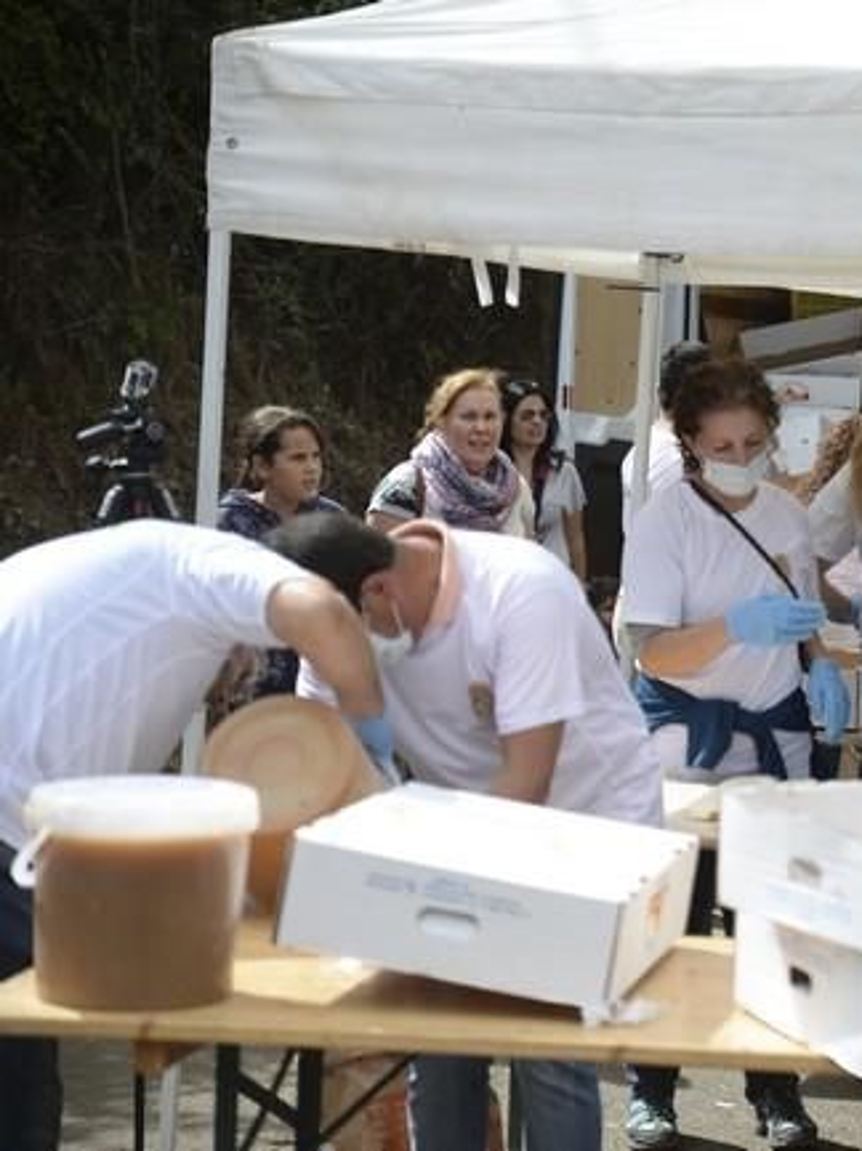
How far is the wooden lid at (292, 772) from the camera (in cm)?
648.4
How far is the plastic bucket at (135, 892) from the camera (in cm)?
568.3
